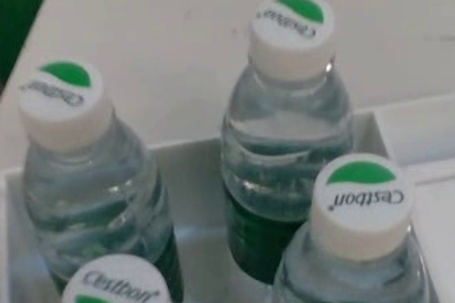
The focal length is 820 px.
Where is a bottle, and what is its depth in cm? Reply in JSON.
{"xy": [94, 192], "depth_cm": 31.4}
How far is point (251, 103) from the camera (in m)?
0.33
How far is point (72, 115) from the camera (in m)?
0.28
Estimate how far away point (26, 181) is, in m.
0.32
